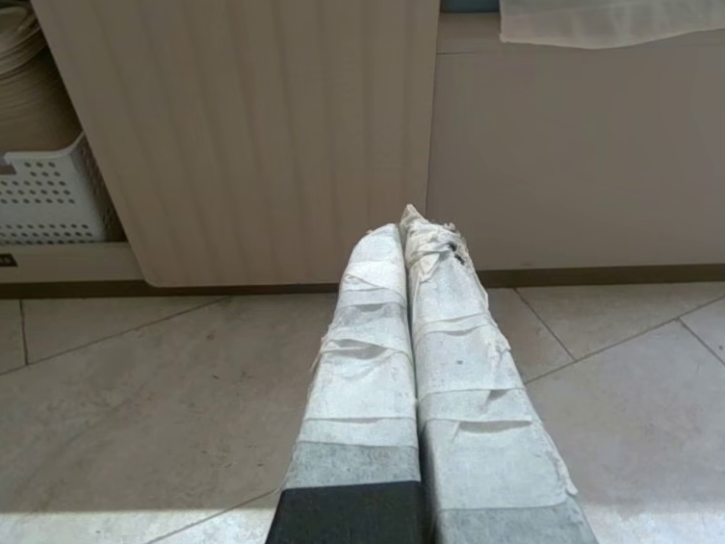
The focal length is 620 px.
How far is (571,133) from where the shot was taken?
0.748 m

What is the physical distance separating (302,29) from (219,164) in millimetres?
206

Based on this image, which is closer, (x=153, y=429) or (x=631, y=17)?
(x=631, y=17)

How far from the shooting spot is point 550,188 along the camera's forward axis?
0.808m

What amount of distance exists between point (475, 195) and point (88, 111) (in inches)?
18.99

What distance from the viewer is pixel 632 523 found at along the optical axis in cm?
70.9

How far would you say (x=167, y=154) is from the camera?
2.458ft

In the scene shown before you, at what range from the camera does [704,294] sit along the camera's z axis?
0.930 meters

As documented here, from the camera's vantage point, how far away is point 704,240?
2.890ft

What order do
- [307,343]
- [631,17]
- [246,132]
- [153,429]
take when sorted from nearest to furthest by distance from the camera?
1. [631,17]
2. [246,132]
3. [153,429]
4. [307,343]

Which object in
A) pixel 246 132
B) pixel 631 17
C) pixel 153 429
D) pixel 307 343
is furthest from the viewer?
pixel 307 343

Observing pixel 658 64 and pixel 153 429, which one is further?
pixel 153 429

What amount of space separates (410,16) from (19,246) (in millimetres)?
648

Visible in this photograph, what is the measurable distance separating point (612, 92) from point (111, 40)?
552 millimetres

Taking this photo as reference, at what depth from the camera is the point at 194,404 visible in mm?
838

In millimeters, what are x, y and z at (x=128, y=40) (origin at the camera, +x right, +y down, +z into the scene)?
(-244, -241, 644)

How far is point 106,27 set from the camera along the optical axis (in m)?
0.633

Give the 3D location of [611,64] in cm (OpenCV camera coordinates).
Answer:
(27.3, -22.7, 68.0)

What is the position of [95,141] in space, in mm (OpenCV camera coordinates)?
(-317, -155, 734)

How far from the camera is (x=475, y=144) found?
2.489 ft

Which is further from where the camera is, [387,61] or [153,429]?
[153,429]

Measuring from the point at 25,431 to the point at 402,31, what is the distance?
69.8 cm

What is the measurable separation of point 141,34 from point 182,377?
45.7 cm
